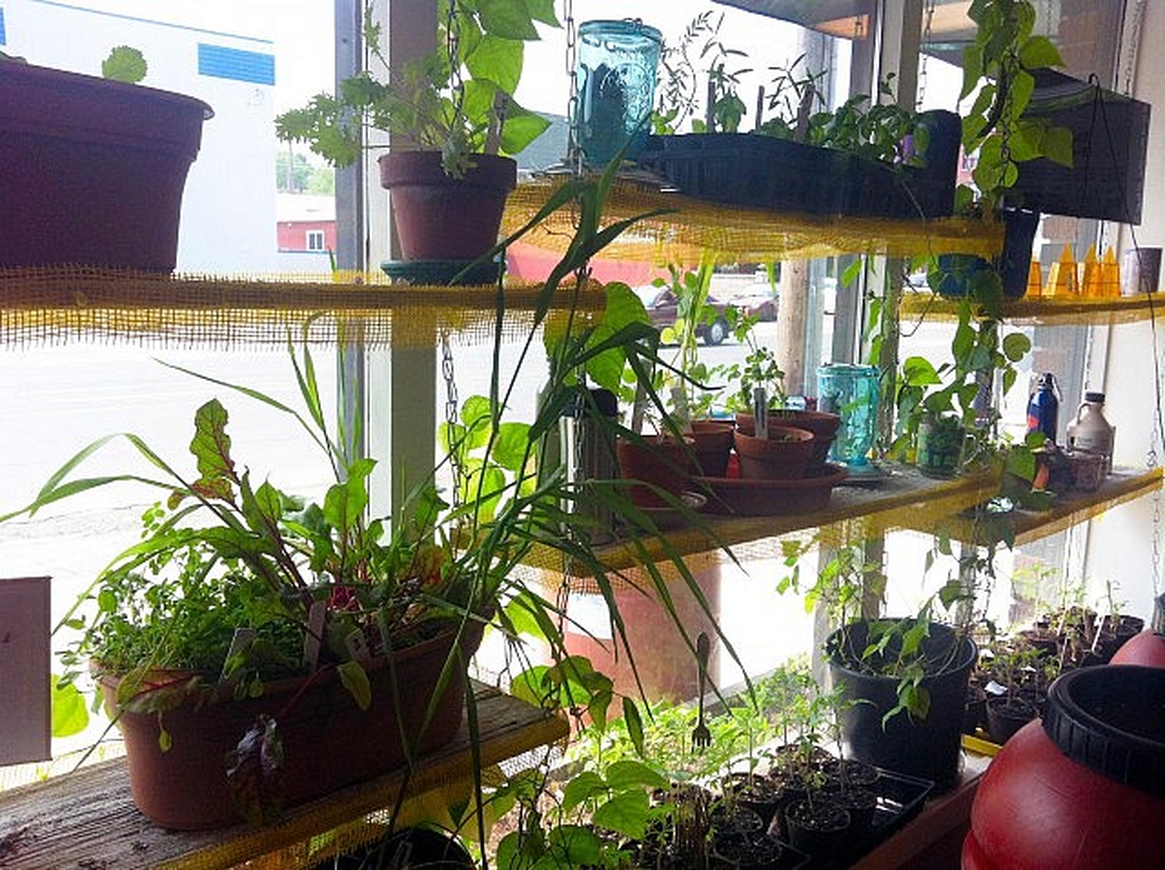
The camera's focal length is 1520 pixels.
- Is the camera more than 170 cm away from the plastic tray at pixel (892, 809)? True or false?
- true
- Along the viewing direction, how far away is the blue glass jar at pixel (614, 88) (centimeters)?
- 201.6 cm
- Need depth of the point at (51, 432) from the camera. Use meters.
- 1.934 m
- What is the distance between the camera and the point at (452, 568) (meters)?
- 1.732 m
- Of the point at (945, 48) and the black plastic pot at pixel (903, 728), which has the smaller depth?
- the black plastic pot at pixel (903, 728)
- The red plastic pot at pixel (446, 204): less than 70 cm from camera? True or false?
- false
